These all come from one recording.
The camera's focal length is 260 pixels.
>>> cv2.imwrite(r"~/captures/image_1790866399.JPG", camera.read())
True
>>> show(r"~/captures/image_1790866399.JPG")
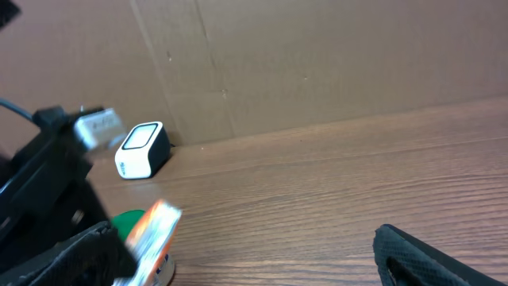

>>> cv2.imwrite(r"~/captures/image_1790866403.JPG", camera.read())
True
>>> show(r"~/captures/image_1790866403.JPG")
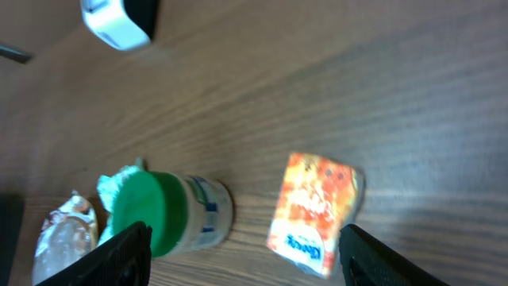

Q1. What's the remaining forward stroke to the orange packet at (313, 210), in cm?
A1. About 7.3 cm

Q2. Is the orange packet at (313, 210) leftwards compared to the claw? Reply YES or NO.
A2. NO

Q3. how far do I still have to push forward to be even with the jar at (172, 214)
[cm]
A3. About 7.2 cm

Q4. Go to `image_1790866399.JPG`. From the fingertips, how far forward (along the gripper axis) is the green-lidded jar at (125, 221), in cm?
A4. About 15.9 cm

